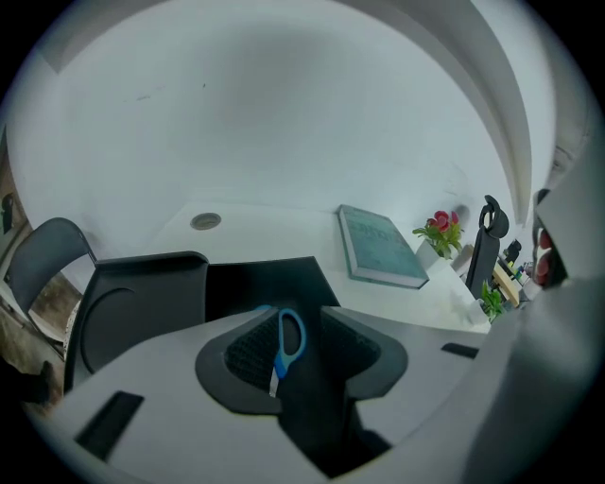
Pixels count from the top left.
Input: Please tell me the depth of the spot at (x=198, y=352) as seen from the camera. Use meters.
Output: 0.049 meters.
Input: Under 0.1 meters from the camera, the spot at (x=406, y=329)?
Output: Yes.
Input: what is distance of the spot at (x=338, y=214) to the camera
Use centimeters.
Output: 42.7 centimeters.
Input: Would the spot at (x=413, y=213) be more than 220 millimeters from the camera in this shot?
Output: Yes.
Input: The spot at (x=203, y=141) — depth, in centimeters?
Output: 24.7 centimeters.
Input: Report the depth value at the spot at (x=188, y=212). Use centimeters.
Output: 28.8 centimeters.
